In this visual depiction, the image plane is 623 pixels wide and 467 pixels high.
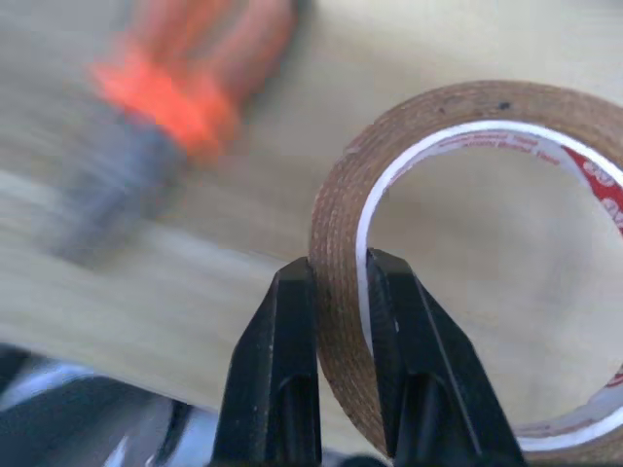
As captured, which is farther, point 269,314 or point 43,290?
point 43,290

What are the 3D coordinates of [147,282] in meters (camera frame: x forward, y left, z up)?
(0.143, 0.059, -0.019)

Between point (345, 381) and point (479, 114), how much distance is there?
75mm

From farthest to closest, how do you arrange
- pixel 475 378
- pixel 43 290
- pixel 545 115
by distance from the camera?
pixel 43 290 → pixel 545 115 → pixel 475 378

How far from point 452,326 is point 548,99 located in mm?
71

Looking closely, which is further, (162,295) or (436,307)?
(162,295)

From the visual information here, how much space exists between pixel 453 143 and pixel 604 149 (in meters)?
0.038

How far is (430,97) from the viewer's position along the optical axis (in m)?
0.102

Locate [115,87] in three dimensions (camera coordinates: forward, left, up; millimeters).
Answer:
(152, 76, 58)

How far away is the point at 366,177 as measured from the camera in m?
0.099

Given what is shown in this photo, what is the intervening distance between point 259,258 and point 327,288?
6.3 centimetres

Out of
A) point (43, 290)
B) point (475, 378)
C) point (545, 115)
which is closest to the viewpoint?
point (475, 378)

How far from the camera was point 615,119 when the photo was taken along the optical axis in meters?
0.100

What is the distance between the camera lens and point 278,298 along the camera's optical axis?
0.245 ft

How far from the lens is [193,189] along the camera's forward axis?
0.494 feet

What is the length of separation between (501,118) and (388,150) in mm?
30

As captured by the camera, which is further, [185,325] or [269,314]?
[185,325]

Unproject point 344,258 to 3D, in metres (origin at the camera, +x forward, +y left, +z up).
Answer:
(0.094, -0.009, -0.006)

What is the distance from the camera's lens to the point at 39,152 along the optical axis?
0.479ft

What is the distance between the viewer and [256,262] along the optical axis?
15.0 centimetres

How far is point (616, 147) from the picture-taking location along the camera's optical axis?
0.099 metres

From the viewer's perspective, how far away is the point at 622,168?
99 millimetres
